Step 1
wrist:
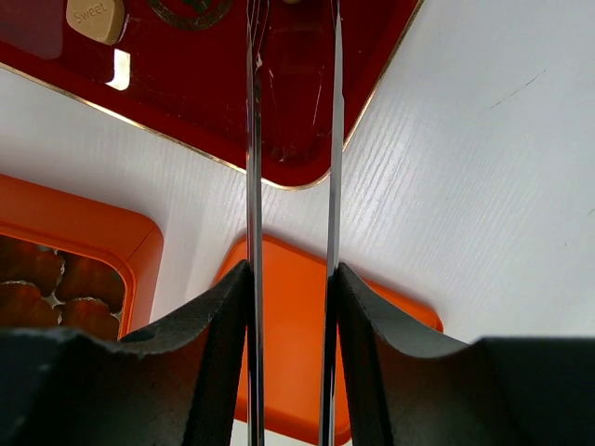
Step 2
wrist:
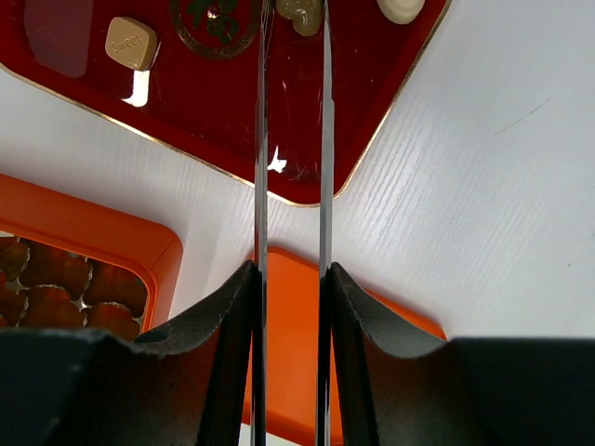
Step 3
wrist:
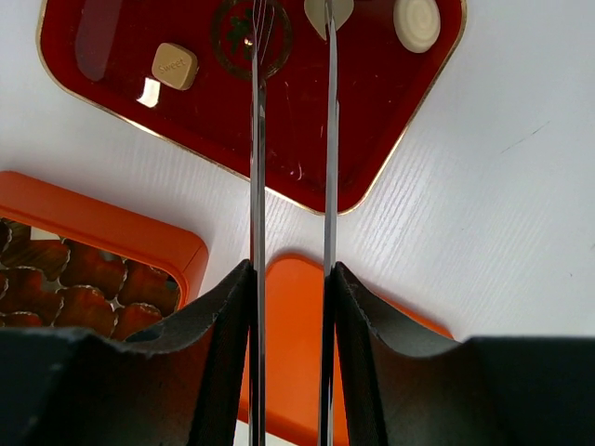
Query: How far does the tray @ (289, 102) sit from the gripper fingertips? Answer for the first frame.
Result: 0.118 m.
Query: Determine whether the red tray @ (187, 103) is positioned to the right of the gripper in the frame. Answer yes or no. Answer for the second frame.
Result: No.
